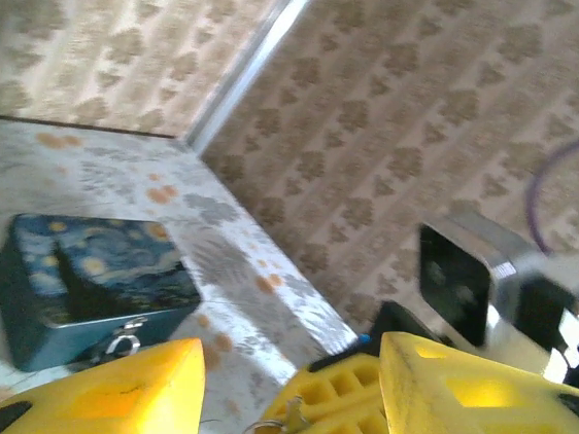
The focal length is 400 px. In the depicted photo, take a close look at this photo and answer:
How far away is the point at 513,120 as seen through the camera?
26.75 inches

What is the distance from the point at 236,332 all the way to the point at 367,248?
35.0 cm

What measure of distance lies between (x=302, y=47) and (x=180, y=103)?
28.3 centimetres

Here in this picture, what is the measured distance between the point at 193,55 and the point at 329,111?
0.29 meters

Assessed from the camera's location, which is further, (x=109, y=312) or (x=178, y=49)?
(x=178, y=49)

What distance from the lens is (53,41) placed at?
55.6cm

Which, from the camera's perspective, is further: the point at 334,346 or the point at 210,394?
the point at 334,346

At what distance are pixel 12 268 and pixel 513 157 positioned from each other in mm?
728

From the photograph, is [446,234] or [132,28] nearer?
[446,234]

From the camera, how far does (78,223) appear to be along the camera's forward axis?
1.359ft

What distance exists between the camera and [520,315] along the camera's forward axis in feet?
0.47

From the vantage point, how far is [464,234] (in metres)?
0.15

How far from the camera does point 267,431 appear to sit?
14.8 centimetres

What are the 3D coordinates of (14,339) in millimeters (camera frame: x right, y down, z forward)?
(-239, 107, 346)

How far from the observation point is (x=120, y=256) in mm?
419

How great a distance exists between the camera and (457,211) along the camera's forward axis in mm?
729

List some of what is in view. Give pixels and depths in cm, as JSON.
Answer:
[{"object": "key", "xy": [297, 416], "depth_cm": 15.2}, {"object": "tiny padlock", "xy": [122, 341], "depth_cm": 39.3}, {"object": "tin", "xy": [96, 269], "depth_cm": 38.6}]

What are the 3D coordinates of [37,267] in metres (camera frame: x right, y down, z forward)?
(-0.219, 0.044, 0.345)
